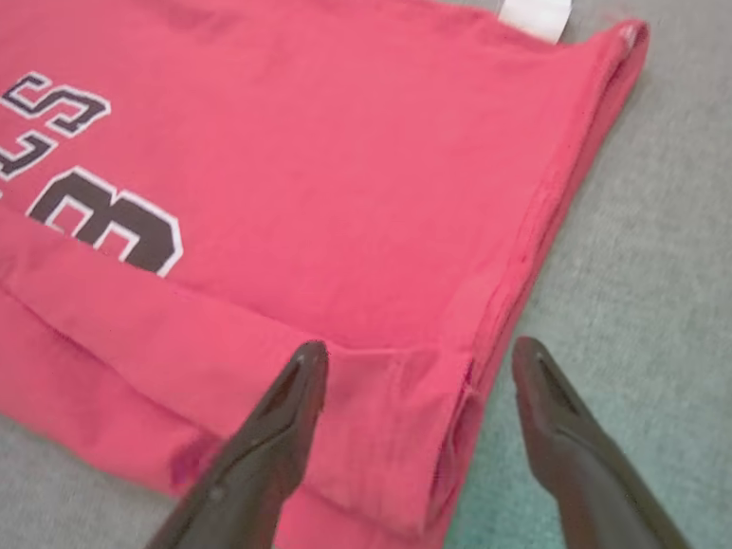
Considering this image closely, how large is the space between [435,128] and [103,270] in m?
0.132

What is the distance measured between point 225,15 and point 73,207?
0.369 ft

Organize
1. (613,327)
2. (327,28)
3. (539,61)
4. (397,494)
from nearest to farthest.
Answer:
(397,494) < (613,327) < (539,61) < (327,28)

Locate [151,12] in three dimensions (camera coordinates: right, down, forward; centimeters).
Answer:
(-11.0, -13.4, 26.1)

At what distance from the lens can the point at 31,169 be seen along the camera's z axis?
0.740ft

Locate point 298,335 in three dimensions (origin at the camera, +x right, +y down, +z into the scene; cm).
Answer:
(-2.0, 1.8, 14.1)

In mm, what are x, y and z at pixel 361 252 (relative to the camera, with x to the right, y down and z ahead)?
(-1, -8, 168)

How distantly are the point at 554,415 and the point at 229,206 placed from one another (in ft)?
0.485

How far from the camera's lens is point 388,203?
174mm

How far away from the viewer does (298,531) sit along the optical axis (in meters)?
0.123

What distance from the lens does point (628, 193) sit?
15.6 cm

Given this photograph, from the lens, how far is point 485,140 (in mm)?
175

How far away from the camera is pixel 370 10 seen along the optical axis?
0.219 meters

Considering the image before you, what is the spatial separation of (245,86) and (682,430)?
8.34 inches

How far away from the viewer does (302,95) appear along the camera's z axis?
0.674ft

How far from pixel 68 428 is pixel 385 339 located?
0.349 ft

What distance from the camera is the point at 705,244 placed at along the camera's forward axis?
0.467 ft

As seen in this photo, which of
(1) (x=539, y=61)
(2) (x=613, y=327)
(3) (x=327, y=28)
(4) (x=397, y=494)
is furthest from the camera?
(3) (x=327, y=28)

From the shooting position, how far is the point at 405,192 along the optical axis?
0.571 feet

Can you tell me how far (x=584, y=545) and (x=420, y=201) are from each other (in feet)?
0.418

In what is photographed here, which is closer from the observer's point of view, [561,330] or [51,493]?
[561,330]

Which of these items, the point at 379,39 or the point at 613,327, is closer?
the point at 613,327
